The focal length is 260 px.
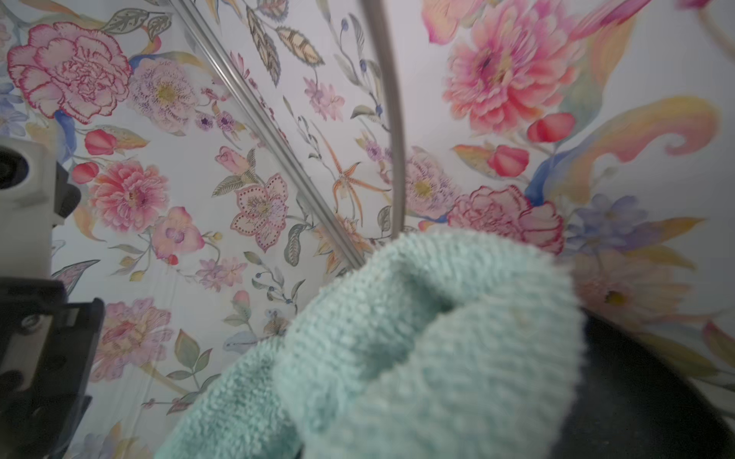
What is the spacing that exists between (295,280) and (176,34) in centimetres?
57.6

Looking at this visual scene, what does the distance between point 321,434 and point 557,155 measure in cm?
29.8

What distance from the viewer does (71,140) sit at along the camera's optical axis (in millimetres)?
461

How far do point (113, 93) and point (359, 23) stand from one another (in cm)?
50.7

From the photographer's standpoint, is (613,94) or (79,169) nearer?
(613,94)

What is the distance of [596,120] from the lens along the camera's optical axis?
0.21 metres

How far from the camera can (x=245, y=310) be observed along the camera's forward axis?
61.6cm

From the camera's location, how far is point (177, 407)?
54.5cm

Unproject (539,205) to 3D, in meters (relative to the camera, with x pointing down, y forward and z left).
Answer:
(-0.016, 0.292, -0.206)

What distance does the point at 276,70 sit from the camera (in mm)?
466

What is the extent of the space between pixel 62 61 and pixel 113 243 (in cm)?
31.3

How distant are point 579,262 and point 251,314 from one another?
0.63 meters

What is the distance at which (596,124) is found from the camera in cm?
21.5

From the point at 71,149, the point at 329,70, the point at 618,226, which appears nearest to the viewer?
the point at 618,226

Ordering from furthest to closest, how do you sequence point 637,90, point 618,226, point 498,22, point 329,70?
1. point 329,70
2. point 618,226
3. point 498,22
4. point 637,90

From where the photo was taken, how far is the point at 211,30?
534mm

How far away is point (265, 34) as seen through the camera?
43.0 centimetres

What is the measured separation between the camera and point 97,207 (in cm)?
48.1

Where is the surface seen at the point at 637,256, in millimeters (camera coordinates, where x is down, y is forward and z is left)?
(34, 255, -277)

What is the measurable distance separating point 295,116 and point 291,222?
256 mm

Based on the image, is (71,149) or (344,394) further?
(71,149)

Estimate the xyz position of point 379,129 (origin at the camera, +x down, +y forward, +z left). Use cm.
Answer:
(-12.7, 38.5, -3.0)

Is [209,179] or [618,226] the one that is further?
[209,179]
